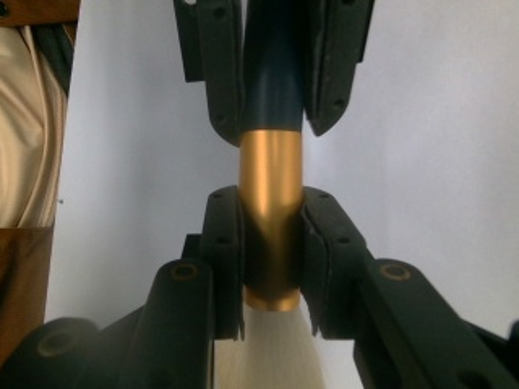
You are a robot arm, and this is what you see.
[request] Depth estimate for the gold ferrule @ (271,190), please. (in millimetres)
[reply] 80
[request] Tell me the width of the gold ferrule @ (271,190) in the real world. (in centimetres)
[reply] 1.3
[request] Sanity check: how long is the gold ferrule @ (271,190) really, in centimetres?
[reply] 4.1
